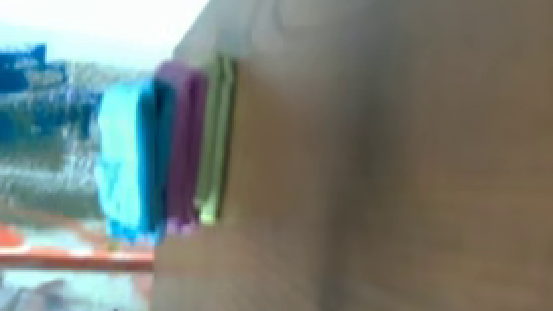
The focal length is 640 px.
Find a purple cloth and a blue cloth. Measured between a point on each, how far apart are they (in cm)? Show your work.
Purple cloth: at (185, 79), depth ≈ 57.8 cm
Blue cloth: at (138, 105), depth ≈ 56.2 cm
Difference in the image plane ≈ 4.5 cm
Depth difference = 57.8 − 56.2 = 1.6 cm
Distance = √(difference in the image plane² + depth difference²) = √(4.5² + 1.6²) = 4.8 cm
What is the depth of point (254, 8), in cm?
54.5
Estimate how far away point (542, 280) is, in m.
0.183
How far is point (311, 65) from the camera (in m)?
0.391
